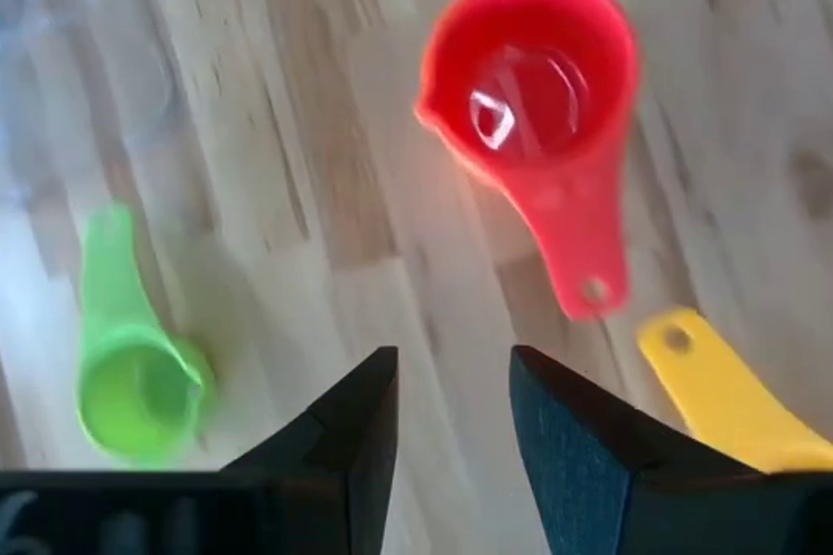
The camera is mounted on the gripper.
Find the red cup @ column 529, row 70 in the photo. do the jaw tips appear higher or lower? The jaw tips are lower in the photo.
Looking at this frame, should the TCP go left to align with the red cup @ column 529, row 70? No
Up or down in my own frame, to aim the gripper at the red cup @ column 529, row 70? It's up in the gripper's frame.
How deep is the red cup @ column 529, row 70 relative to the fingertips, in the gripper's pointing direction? Still 165mm.
